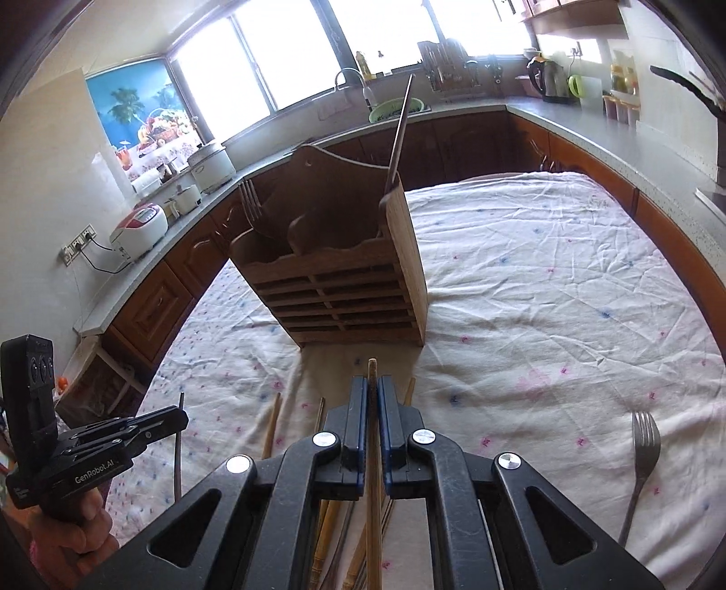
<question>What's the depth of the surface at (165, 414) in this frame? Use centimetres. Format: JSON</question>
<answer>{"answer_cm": 15.9}</answer>
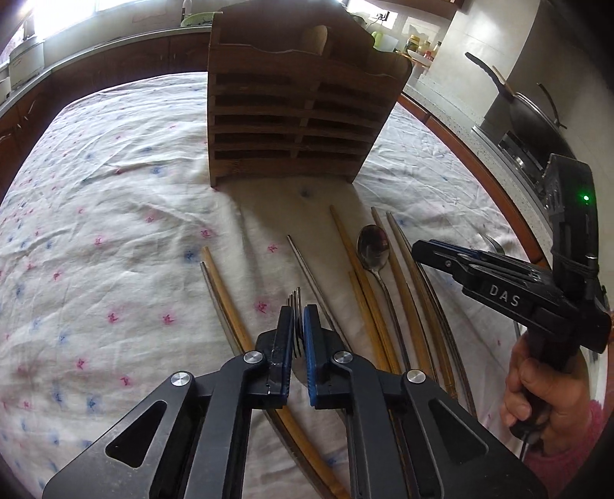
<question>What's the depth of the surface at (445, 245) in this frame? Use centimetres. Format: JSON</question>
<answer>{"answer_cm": 16.6}</answer>
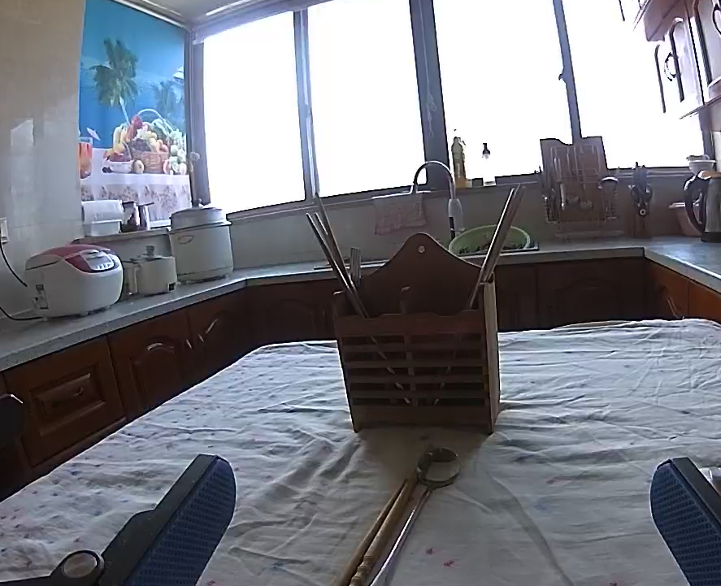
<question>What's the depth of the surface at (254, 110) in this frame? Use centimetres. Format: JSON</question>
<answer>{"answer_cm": 263.1}</answer>
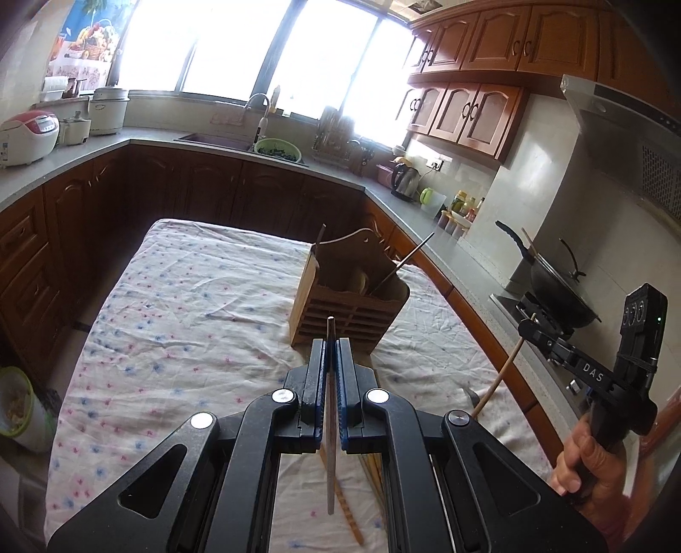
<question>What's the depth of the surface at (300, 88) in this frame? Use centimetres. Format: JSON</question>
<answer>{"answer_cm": 166.2}</answer>
